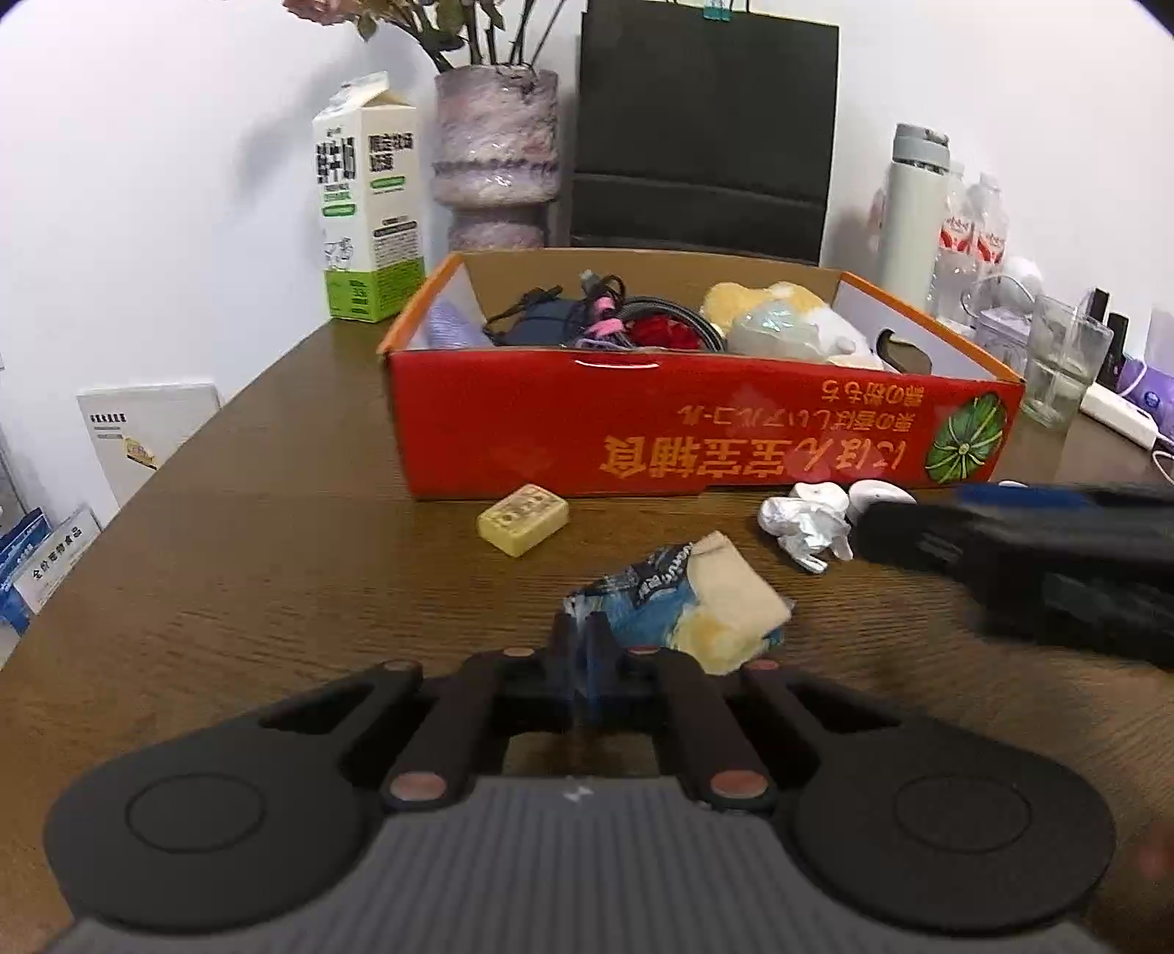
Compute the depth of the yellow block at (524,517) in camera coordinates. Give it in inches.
8.4 inches
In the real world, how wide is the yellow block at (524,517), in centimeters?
3.4 centimeters
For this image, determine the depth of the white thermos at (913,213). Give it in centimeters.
41.3 centimeters
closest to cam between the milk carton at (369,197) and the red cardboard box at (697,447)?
the red cardboard box
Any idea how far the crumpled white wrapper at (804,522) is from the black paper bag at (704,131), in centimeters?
41.3 centimeters
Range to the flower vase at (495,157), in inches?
17.2 inches
